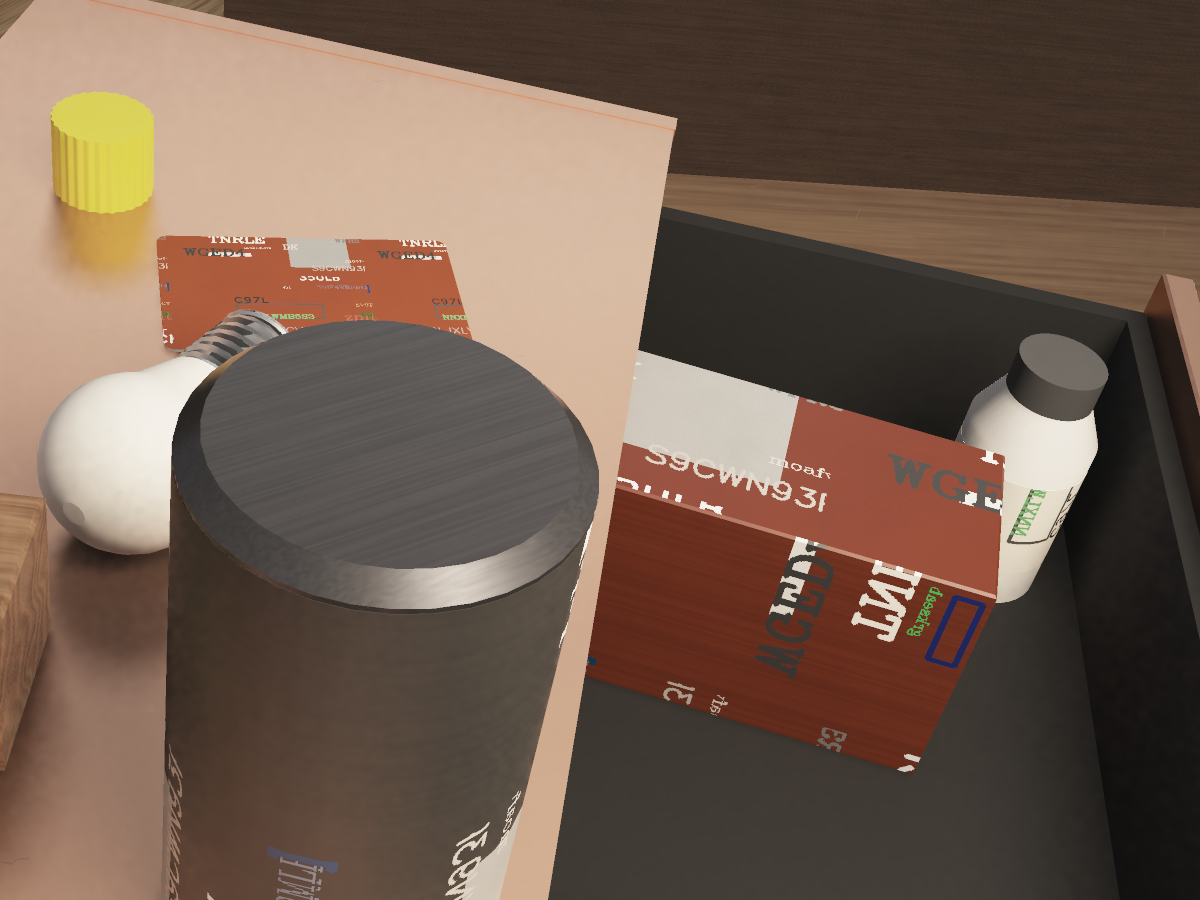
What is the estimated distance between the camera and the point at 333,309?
47.8 cm

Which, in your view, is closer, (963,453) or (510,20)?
(963,453)

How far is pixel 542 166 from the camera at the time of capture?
560mm

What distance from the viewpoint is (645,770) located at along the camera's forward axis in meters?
0.50

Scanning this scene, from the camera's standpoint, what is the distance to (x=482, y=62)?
9.538 ft

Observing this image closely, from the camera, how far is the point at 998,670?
0.56m

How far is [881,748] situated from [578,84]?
8.222 feet

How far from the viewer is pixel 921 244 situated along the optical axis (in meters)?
0.99

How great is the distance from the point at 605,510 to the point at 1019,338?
0.24 m

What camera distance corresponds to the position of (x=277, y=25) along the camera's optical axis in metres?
2.87

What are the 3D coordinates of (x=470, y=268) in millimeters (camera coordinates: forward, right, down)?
(507, -39, -55)

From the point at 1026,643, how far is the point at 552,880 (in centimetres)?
20.1

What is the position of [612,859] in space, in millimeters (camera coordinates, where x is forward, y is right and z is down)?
(477, 4, 117)

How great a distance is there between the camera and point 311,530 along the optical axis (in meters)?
0.24

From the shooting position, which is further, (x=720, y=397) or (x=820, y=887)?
(x=720, y=397)

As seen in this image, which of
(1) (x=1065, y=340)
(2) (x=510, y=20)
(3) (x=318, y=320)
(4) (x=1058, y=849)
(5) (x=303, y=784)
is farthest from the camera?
(2) (x=510, y=20)

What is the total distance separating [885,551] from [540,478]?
240mm
